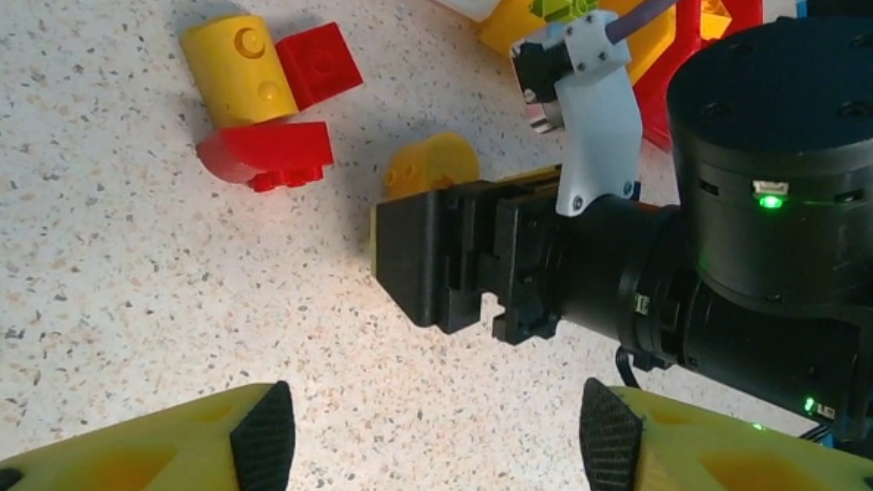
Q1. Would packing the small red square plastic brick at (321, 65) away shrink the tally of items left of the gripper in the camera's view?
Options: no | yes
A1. yes

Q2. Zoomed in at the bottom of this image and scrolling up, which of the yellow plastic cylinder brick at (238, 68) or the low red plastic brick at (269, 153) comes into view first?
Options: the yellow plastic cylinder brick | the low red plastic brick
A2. the low red plastic brick

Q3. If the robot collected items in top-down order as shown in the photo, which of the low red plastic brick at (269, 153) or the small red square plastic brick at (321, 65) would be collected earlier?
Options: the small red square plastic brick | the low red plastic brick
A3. the small red square plastic brick

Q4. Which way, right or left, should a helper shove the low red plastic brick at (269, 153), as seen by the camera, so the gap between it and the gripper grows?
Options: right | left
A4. left

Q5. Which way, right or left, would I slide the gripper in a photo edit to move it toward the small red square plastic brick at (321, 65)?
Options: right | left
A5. left

